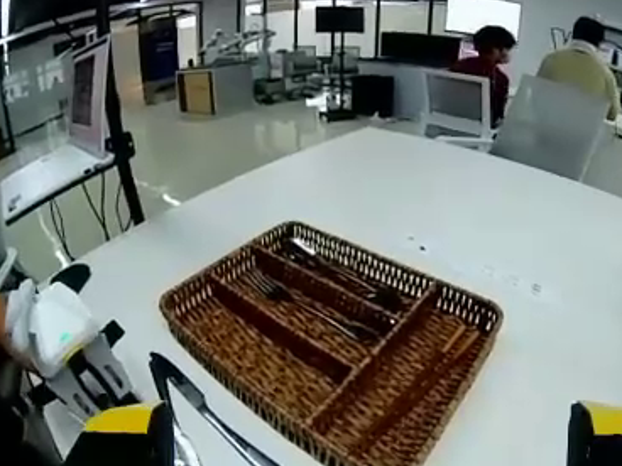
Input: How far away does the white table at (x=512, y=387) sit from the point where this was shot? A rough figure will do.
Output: 0.33 m.
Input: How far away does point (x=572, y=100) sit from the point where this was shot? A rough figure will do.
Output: 1.04 m.
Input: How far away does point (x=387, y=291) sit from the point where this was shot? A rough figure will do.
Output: 0.48 m.
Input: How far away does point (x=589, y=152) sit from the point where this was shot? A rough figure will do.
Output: 0.98 m.
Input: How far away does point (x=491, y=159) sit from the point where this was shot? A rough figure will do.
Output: 1.03 m.
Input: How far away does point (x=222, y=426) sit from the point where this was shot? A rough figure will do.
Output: 0.33 m.
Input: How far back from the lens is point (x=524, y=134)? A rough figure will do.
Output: 1.22 m.
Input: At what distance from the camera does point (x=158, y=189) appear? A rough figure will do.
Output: 2.73 m.
